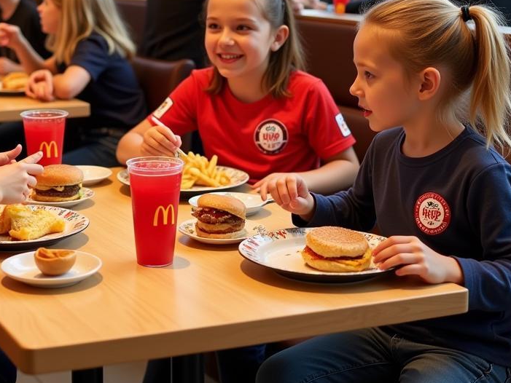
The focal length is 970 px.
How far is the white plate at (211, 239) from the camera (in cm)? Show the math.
Edge pixels: (177, 226), (248, 236)
True span ≈ 13.8 cm
Span in the image = √((248 − 177)² + (236 − 226)²) = 72 px
Distance = focal length × true span / span in the image = 970 × 13.8 / 72 = 185.9 cm
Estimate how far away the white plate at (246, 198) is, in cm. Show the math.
Edge pixels: (190, 198), (271, 203)
True span ≈ 18.1 cm
Span in the image = √((271 − 190)² + (203 − 198)²) = 81 px
Distance = focal length × true span / span in the image = 970 × 18.1 / 81 = 216.8 cm
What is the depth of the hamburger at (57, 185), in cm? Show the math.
Edge pixels: (33, 188), (82, 188)
True span ≈ 10.9 cm
Span in the image = 82 − 33 = 49 px
Distance = focal length × true span / span in the image = 970 × 10.9 / 49 = 215.8 cm
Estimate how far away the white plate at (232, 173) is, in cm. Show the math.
Edge pixels: (120, 182), (248, 181)
True span ≈ 30.9 cm
Span in the image = √((248 − 120)² + (182 − 181)²) = 128 px
Distance = focal length × true span / span in the image = 970 × 30.9 / 128 = 234.2 cm
